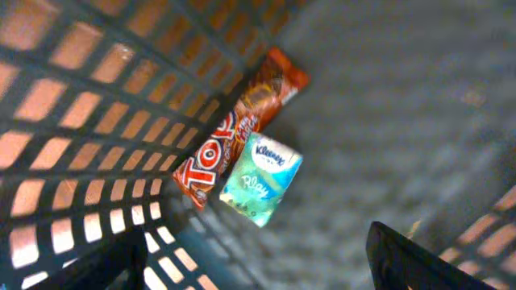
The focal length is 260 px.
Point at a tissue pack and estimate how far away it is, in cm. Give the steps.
Position in the image: (261, 179)
Edge pixels: (240, 213), (279, 142)
Span in the image = sqrt((279 - 240)^2 + (213 - 142)^2) = 81 px
True span ≈ 7.5 cm
Distance = focal length * true span / span in the image = 260 * 7.5 / 81 = 24.1 cm
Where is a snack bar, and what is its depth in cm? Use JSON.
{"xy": [234, 128], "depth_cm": 25.5}
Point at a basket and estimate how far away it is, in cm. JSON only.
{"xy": [89, 128], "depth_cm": 17.4}
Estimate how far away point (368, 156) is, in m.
0.240
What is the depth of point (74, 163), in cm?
18.4
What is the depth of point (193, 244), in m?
0.275
